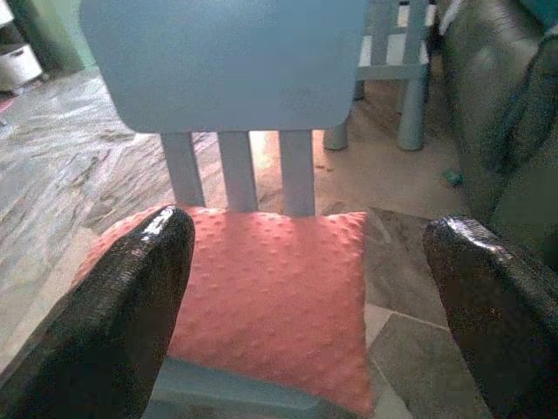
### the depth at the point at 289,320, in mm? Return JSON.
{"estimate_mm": 353}

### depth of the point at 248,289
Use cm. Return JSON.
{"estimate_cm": 37.2}

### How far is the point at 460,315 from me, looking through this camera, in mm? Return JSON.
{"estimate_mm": 85}

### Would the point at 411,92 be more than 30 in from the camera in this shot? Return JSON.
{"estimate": true}

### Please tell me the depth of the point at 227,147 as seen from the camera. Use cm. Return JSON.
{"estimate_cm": 49.0}

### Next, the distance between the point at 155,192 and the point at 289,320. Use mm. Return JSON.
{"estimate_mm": 871}

